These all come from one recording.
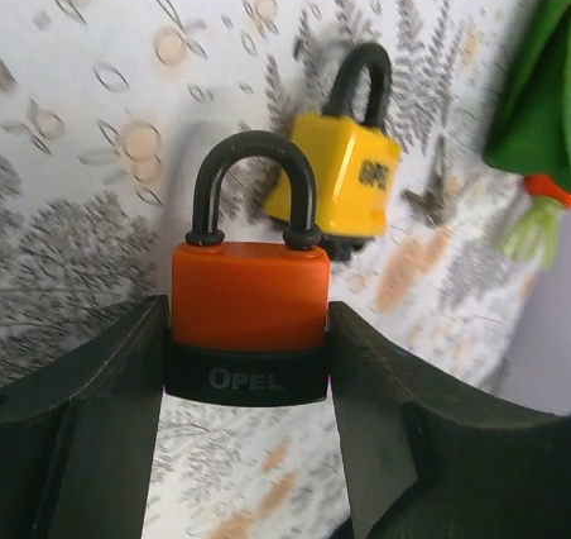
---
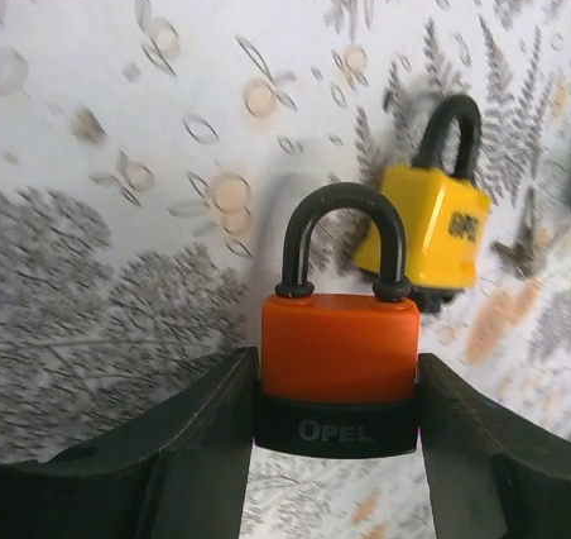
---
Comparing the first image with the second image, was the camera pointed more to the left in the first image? no
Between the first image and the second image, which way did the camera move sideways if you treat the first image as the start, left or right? left
